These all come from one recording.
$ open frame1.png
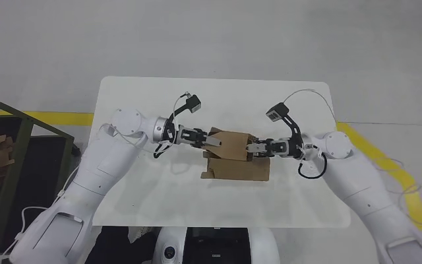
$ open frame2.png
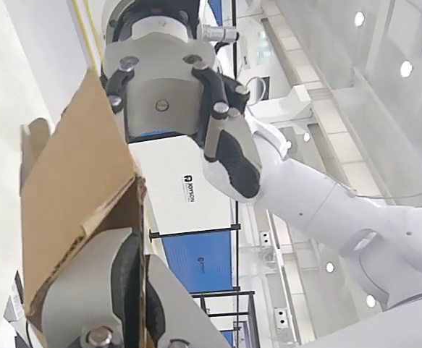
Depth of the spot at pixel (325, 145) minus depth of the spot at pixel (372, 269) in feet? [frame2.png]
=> 18.7 feet
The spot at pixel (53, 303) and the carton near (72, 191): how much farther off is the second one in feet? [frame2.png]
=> 0.1 feet
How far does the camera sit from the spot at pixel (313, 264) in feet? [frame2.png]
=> 18.5 feet
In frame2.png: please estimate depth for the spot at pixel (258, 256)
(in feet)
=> 18.4 feet
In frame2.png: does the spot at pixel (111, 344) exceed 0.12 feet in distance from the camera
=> yes
